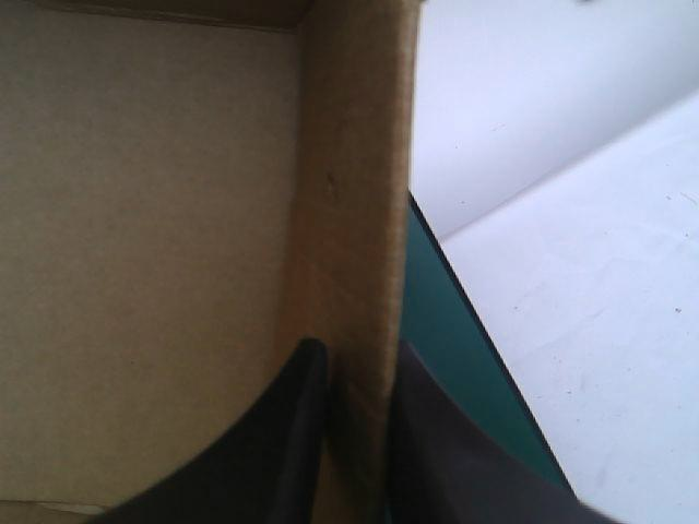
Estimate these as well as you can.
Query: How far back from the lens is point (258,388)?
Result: The z-distance from the camera to point (258,388) is 20.1 centimetres.
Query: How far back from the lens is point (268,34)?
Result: The z-distance from the camera to point (268,34) is 19.1 centimetres.
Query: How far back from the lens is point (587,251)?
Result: The z-distance from the camera to point (587,251) is 30.2 centimetres.
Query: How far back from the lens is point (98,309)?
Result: The z-distance from the camera to point (98,309) is 19.5 centimetres.
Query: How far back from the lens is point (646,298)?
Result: The z-distance from the camera to point (646,298) is 30.4 centimetres.
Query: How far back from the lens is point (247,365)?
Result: The z-distance from the camera to point (247,365) is 20.0 centimetres.
